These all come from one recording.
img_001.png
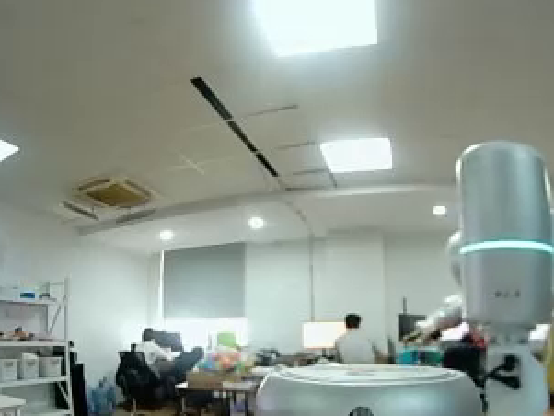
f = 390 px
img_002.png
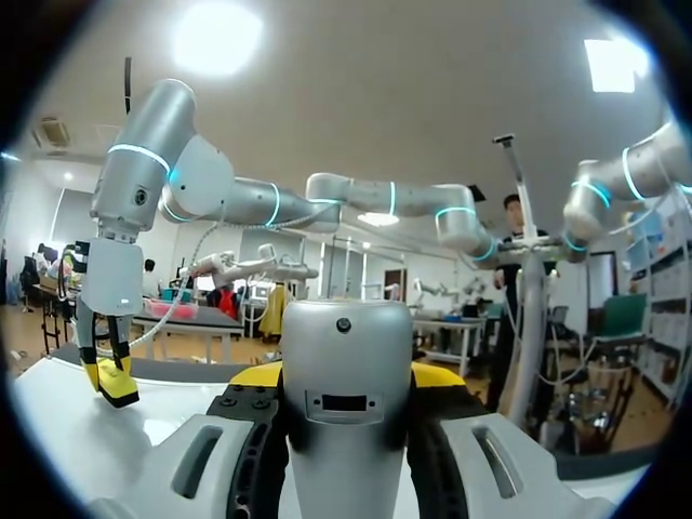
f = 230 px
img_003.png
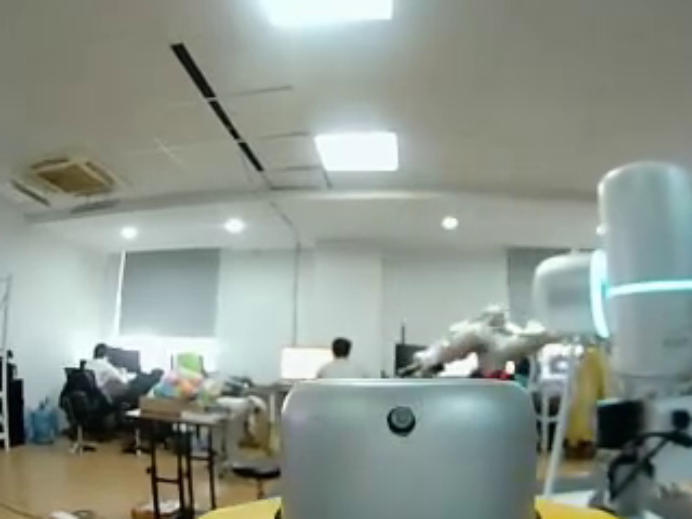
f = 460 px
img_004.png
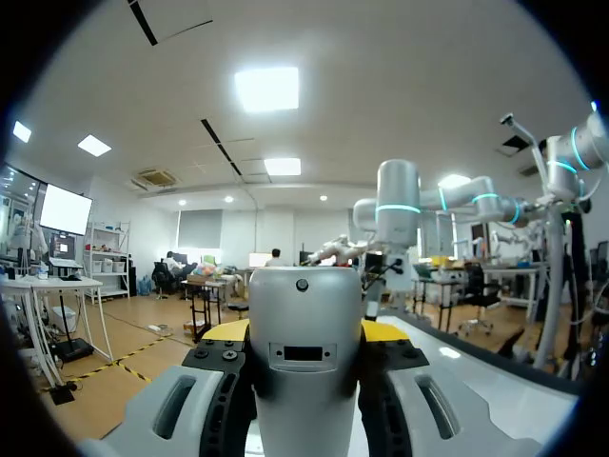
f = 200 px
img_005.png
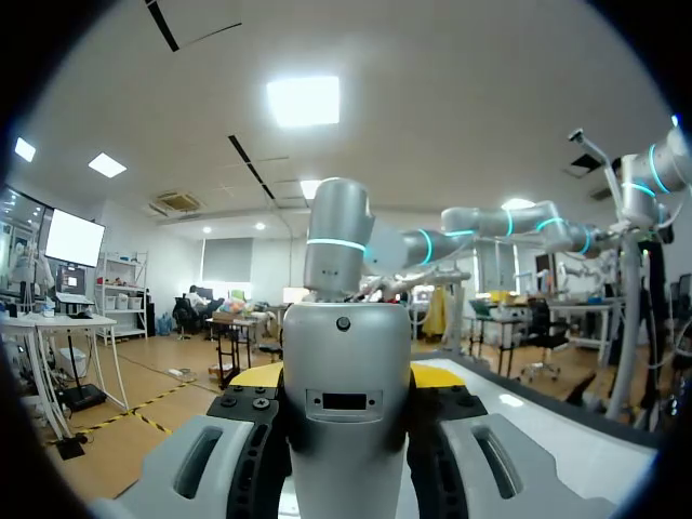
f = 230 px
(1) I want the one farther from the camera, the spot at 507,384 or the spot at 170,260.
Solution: The spot at 170,260.
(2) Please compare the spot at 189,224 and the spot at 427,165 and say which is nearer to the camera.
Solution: The spot at 427,165.
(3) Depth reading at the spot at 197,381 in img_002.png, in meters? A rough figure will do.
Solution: 0.3m.
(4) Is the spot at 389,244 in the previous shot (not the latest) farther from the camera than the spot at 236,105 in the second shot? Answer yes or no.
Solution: No.
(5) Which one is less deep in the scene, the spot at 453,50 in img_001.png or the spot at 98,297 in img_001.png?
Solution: The spot at 453,50 in img_001.png.
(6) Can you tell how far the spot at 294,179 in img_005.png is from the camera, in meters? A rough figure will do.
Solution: 3.0m.
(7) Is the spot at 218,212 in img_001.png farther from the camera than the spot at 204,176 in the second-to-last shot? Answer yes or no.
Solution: Yes.
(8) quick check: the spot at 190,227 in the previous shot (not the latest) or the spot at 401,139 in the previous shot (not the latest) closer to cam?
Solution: The spot at 401,139 in the previous shot (not the latest).
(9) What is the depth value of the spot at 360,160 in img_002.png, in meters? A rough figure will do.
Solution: 2.6m.
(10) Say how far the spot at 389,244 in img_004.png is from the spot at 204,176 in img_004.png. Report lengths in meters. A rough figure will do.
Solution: 4.1m.
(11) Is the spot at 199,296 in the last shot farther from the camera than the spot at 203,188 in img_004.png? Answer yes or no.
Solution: Yes.
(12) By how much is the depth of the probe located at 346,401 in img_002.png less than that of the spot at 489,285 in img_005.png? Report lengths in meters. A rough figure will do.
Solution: 4.3m.
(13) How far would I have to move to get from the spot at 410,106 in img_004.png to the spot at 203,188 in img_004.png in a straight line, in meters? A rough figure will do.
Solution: 4.2m.
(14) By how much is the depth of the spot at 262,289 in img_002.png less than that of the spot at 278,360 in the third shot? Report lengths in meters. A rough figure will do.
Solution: 0.7m.
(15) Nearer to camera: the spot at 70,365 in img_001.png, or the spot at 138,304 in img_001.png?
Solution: The spot at 70,365 in img_001.png.
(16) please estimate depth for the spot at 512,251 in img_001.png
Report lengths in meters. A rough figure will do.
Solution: 0.3m.
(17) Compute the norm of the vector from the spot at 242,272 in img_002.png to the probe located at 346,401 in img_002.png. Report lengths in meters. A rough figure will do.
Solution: 1.5m.
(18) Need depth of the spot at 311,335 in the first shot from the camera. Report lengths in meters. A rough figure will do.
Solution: 4.8m.
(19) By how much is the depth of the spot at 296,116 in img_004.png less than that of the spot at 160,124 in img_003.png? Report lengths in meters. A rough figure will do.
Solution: 0.9m.
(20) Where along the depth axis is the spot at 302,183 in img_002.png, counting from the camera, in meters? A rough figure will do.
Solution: 3.3m.
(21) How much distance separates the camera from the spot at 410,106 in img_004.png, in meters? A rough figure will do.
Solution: 1.7m.
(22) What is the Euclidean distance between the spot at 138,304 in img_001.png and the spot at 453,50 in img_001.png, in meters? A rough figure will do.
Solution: 5.4m.
